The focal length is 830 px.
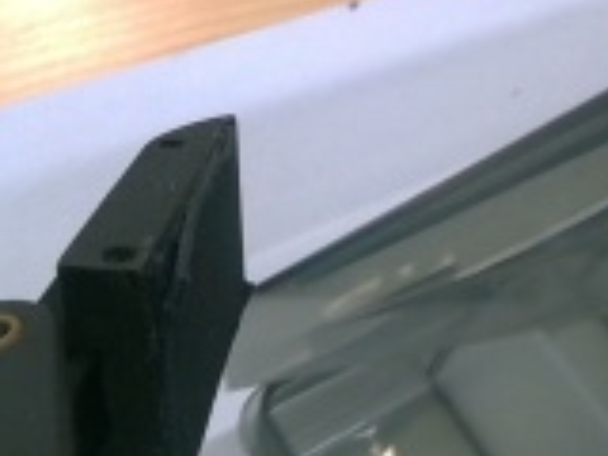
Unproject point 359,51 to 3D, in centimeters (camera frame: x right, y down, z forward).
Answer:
(1.6, -5.2, 23.8)

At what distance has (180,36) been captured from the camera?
10.21 inches

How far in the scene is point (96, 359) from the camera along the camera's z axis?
77 millimetres

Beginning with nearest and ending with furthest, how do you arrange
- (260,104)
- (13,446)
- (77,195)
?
1. (13,446)
2. (77,195)
3. (260,104)

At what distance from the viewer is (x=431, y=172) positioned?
21.6cm

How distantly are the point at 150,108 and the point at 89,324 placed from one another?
0.143 metres

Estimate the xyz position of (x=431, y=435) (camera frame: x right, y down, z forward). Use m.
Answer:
(0.027, 0.043, 0.173)

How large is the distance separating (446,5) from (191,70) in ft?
0.285

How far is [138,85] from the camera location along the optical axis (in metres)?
0.217

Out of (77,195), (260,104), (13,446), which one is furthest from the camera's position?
(260,104)

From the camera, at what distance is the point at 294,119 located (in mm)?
220

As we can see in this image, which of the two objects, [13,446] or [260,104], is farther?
[260,104]

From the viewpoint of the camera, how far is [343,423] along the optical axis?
0.173 metres

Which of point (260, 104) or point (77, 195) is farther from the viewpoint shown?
point (260, 104)

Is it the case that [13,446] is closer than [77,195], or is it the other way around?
[13,446]

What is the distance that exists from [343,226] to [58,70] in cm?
10.1

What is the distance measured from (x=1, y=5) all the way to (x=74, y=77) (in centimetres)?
3.7

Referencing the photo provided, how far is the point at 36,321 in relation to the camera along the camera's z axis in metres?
0.074

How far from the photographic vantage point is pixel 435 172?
216 millimetres

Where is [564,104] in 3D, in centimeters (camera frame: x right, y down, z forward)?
(7.8, -3.7, 24.0)

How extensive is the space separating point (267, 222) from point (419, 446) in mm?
63

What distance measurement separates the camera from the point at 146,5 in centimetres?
26.5

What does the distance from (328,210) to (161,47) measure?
0.088m
